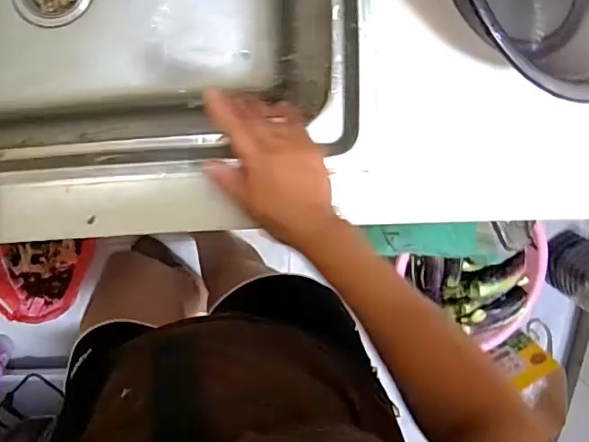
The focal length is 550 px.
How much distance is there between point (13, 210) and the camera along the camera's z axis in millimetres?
473

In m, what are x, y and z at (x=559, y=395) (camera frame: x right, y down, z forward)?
(0.837, 0.505, 1.500)

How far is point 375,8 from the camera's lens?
1.620ft

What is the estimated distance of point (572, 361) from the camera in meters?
1.740

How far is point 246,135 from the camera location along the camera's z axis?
49.2cm

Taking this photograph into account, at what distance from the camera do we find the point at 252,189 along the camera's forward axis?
487 mm

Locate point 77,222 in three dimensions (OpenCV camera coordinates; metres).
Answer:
(-0.200, 0.000, 0.484)

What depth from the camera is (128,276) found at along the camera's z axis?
0.796m

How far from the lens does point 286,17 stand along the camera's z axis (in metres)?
0.645

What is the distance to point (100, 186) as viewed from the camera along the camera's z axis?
48.6 cm

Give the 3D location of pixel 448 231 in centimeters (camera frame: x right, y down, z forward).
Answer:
(25.6, 1.5, 88.9)

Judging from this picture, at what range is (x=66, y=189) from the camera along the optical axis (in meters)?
0.479
